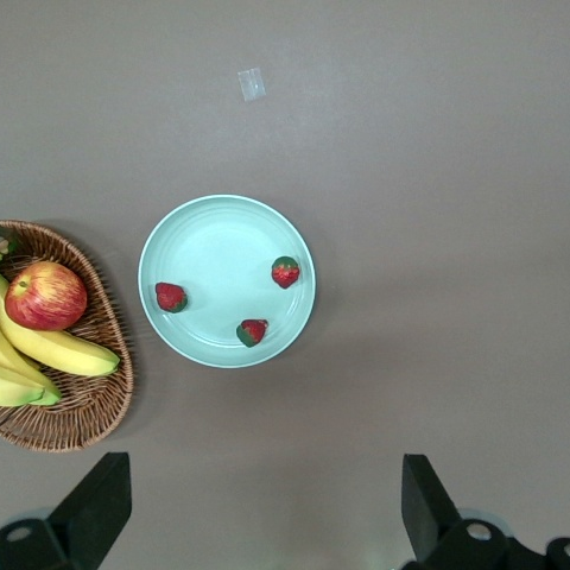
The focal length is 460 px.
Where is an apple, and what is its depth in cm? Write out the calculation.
Location: (46, 297)
Opposite edges: (46, 261), (46, 329)
Apparent span = 329 - 261 = 68 px
Physical span ≈ 7.2 cm
Distance from the camera = focal length × physical span / apparent span = 460 × 7.2 / 68 = 48.7 cm
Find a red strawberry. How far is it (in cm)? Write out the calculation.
Location: (252, 329)
Opposite edges: (241, 341), (262, 320)
Apparent span = √((262 - 241)² + (341 - 320)²) = 30 px
Physical span ≈ 3.4 cm
Distance from the camera = focal length × physical span / apparent span = 460 × 3.4 / 30 = 52.1 cm
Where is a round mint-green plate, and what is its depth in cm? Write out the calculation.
Location: (215, 246)
Opposite edges: (139, 281), (315, 281)
Apparent span = 315 - 139 = 176 px
Physical span ≈ 19.9 cm
Distance from the camera = focal length × physical span / apparent span = 460 × 19.9 / 176 = 52.0 cm
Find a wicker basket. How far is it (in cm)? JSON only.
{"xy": [92, 409], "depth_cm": 56.1}
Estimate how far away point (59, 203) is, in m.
0.521
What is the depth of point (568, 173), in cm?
51.3
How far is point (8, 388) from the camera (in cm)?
47.0
